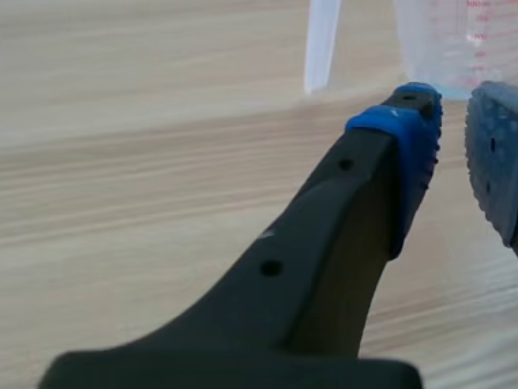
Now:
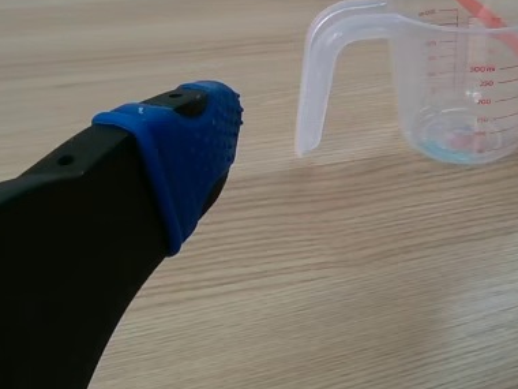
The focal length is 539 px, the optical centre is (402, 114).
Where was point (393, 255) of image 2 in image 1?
hidden
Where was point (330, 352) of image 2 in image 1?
hidden
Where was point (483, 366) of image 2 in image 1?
[473, 266]
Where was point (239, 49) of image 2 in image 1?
[252, 5]
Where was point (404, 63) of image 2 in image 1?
[405, 1]
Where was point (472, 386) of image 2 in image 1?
[463, 282]
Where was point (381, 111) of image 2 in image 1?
[387, 57]
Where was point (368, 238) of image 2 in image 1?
hidden
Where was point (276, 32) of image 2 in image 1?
out of view
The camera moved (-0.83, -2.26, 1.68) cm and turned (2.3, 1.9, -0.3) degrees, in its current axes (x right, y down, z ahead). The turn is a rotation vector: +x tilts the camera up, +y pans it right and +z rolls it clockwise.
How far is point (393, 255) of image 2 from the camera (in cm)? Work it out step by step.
Match in image 1: hidden, so can't triangulate
Depth by eye ≈ 24.1 cm
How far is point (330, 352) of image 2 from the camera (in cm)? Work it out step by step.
Match in image 1: hidden, so can't triangulate
Depth by eye ≈ 19.8 cm
